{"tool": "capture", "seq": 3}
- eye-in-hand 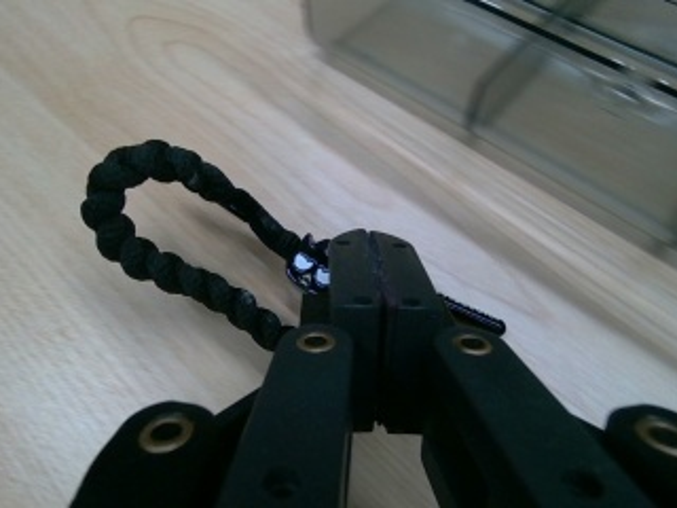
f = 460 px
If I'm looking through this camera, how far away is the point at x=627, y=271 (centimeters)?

12.0

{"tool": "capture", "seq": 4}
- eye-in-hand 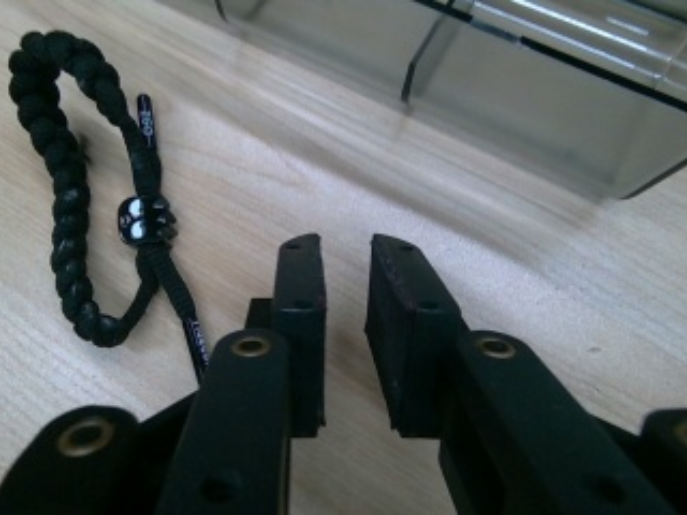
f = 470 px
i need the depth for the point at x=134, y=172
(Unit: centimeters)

12.6

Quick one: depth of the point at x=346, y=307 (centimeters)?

12.3

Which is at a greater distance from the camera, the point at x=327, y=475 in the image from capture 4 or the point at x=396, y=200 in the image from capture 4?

point at x=396, y=200 in the image from capture 4

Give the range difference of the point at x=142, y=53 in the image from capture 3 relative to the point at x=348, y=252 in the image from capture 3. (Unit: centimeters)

6.8

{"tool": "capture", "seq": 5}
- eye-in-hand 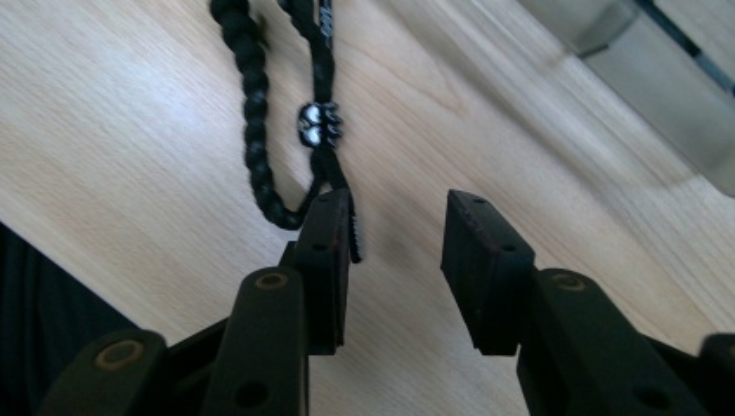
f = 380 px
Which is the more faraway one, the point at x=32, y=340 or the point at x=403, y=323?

point at x=32, y=340

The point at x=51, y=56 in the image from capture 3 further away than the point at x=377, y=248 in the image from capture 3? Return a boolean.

true

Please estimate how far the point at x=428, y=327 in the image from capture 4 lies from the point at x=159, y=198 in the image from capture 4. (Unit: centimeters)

8.5

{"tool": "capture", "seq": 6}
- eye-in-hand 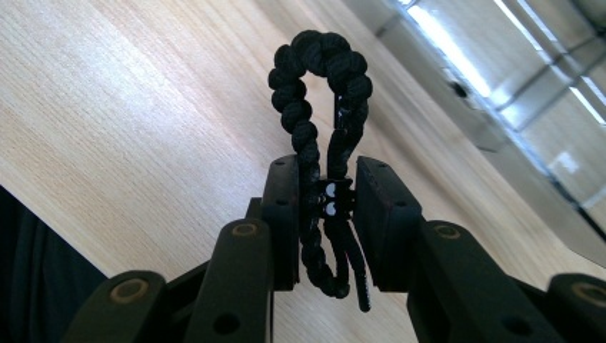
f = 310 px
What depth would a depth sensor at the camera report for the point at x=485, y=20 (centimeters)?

12.7

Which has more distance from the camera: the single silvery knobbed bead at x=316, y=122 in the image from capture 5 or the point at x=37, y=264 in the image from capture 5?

point at x=37, y=264 in the image from capture 5

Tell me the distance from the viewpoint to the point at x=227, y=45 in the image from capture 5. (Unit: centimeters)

11.6

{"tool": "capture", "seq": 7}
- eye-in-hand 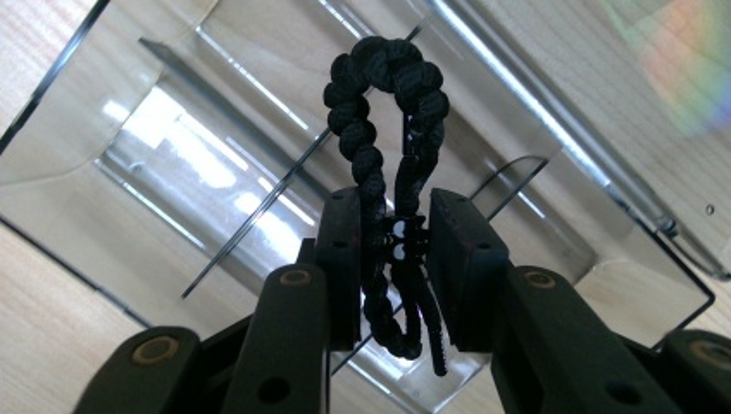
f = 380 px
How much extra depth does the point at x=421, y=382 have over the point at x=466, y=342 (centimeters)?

9.1

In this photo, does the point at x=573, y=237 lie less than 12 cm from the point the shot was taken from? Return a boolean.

false

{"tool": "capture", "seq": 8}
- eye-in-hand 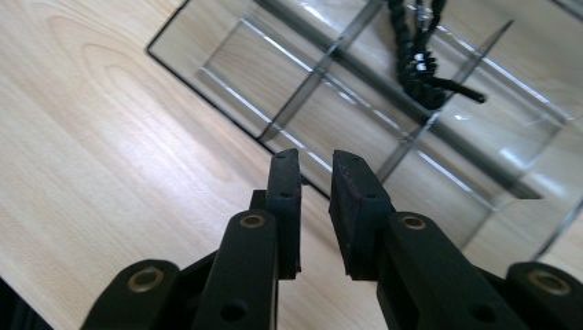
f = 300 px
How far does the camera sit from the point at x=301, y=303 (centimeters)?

16.5

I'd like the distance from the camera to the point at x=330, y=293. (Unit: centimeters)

16.5

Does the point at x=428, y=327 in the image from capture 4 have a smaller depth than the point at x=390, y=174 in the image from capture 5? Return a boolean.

true

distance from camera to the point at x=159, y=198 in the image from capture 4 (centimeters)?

12.4

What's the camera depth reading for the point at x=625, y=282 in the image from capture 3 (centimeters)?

11.8

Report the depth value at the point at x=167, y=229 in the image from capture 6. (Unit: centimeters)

14.5

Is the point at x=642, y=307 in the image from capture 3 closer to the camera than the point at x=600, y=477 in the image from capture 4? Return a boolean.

false

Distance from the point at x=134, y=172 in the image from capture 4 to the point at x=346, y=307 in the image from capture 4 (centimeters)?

7.0

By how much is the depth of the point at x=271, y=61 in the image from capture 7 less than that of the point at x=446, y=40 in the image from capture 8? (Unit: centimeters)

2.9

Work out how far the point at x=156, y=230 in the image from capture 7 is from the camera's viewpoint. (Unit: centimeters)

15.2

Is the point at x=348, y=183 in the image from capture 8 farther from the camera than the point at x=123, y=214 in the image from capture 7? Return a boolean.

false

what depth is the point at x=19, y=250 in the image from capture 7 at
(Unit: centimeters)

15.3

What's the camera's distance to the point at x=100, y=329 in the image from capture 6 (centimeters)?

4.8

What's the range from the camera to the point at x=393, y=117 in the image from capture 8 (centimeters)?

16.7

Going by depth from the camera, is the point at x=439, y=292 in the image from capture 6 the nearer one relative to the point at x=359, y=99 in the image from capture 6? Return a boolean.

true

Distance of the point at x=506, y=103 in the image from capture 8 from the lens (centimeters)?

16.3

